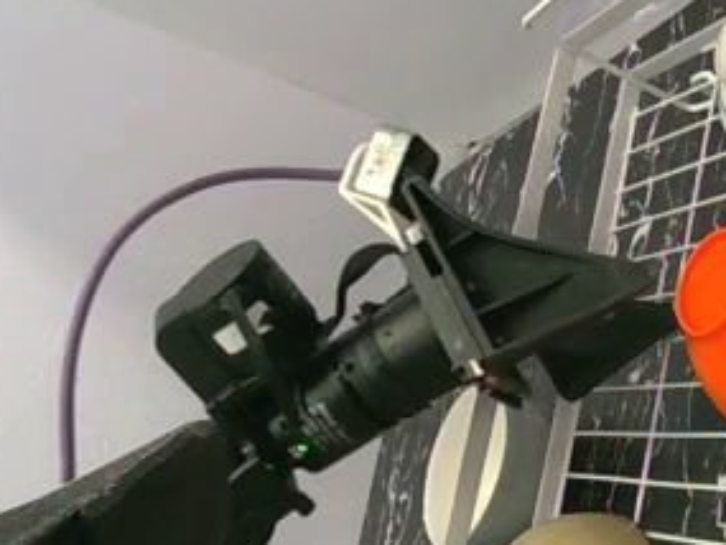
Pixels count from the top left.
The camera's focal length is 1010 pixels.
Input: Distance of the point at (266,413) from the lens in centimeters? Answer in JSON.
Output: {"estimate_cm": 52.0}
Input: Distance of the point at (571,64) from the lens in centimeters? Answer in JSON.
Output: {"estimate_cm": 63.3}
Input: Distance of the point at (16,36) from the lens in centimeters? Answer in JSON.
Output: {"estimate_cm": 102.0}
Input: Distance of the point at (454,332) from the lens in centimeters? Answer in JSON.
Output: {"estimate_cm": 45.1}
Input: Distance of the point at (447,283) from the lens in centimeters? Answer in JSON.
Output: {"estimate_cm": 45.7}
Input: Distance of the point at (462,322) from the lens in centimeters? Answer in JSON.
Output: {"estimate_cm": 44.8}
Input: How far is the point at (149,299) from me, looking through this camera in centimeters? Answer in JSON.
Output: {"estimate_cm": 102.4}
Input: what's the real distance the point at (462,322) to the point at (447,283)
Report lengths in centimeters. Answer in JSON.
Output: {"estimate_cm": 2.0}
